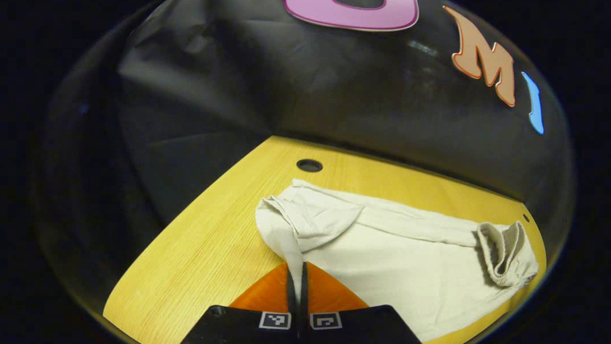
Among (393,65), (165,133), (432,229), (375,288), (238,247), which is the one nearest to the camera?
(375,288)

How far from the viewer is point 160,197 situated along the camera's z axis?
429mm

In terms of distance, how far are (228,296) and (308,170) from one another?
277mm

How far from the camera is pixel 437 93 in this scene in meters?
0.293

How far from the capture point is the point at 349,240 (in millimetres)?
198

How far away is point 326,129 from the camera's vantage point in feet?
1.421

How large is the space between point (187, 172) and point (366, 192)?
1.513ft

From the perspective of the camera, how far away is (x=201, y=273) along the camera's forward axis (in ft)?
0.435

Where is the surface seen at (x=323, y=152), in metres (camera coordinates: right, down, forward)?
(0.044, -0.054, 0.438)

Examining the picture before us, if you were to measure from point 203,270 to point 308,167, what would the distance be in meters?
0.276

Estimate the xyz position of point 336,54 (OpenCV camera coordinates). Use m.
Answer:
(0.064, -0.270, 0.293)

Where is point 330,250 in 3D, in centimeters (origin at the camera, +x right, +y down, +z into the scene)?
(2.8, 9.6, 18.2)

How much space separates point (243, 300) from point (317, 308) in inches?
1.61

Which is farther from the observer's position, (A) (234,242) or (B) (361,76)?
(B) (361,76)

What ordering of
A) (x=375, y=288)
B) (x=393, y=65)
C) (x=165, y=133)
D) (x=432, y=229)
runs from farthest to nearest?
(x=165, y=133) → (x=393, y=65) → (x=432, y=229) → (x=375, y=288)

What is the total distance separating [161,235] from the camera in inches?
6.36

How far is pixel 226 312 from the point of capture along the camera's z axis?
54 mm

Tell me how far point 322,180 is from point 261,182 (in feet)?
0.353

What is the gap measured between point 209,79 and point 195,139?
0.175 meters

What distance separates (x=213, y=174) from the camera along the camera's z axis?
1.569 feet

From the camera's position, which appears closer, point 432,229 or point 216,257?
point 216,257

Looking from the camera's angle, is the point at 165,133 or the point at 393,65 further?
the point at 165,133

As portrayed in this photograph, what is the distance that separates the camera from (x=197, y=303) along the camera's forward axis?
101 millimetres
